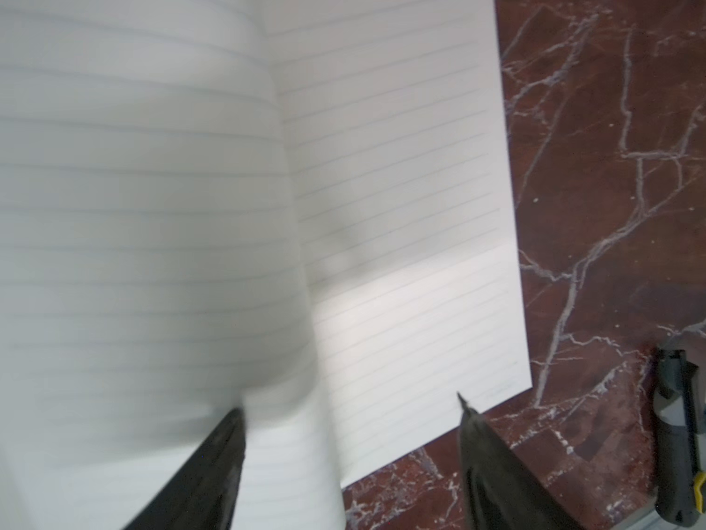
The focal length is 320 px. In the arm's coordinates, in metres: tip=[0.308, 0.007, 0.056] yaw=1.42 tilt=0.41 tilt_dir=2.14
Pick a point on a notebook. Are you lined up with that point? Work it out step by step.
Notebook: at (335, 294)
Spot straight below the gripper: (321, 350)
Error right in the picture ~ 0.005 m
Error up in the picture ~ 0.024 m
Picture right, in the arm's axes = (cos(yaw), sin(yaw)) = (cos(1.42), sin(1.42)) = (0.150, 0.989)
Picture up, in the arm's axes = (-sin(yaw), cos(yaw)) = (-0.989, 0.150)
Move = error right * picture right + error up * picture up = 0.005 * (0.150, 0.989) + 0.024 * (-0.989, 0.150) = (-0.023, 0.009) m
Goal = tip + move = (0.308, 0.007) + (-0.023, 0.009) = (0.285, 0.016) m
Length of the move = sqrt((-0.023)**2 + 0.009**2) = 0.025 m
Lined up (within 0.02 m)? 0.025 >= 0.02, so no
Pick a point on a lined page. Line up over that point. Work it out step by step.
Lined page: at (384, 56)
Spot straight below the gripper: (321, 350)
Error right in the picture ~ 0.022 m
Error up in the picture ~ 0.108 m
Picture right, in the arm's axes = (cos(yaw), sin(yaw)) = (cos(1.42), sin(1.42)) = (0.150, 0.989)
Picture up, in the arm's axes = (-sin(yaw), cos(yaw)) = (-0.989, 0.150)
Move = error right * picture right + error up * picture up = 0.022 * (0.150, 0.989) + 0.108 * (-0.989, 0.150) = (-0.104, 0.038) m
Goal = tip + move = (0.308, 0.007) + (-0.104, 0.038) = (0.204, 0.045) m
Length of the move = sqrt((-0.104)**2 + 0.038**2) = 0.111 m
Lined up already (within 0.02 m)? 0.111 >= 0.02, so no
